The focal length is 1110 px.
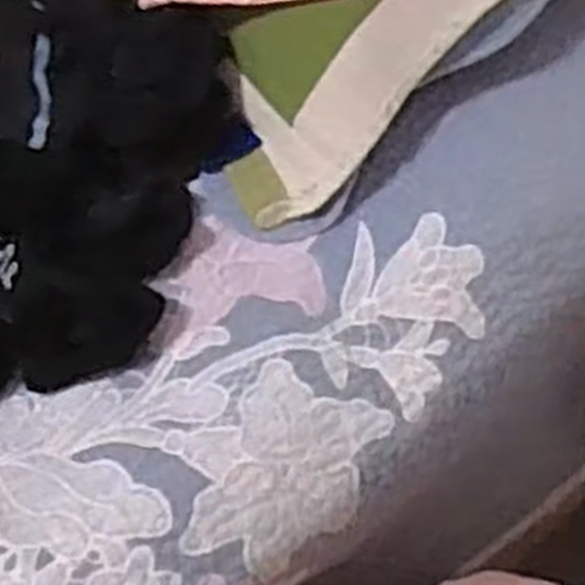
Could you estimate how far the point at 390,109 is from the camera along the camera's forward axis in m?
0.56

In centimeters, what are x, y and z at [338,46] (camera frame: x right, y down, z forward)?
(2.3, -12.6, 56.4)

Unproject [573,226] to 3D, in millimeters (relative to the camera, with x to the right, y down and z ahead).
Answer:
(144, -34, 558)

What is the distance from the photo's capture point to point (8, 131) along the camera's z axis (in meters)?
0.59

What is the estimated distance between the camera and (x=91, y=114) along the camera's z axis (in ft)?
1.92

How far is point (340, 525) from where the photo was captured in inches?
21.20

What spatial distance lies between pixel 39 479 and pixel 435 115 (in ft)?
0.89

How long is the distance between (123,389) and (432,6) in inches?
9.52

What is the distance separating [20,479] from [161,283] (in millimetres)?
110

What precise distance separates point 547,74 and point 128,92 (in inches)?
8.92

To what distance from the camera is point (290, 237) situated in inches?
22.39

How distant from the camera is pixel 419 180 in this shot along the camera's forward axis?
56.9cm

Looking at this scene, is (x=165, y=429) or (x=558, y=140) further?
(x=558, y=140)

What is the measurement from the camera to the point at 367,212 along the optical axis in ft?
1.86

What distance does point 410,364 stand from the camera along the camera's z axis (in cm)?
54.1

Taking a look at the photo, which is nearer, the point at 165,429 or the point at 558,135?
the point at 165,429

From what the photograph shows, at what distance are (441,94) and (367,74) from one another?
0.07m

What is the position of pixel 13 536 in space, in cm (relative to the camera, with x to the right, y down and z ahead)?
(-11.8, 10.3, 50.7)

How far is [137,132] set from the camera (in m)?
0.58

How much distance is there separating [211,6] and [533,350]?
0.24 meters
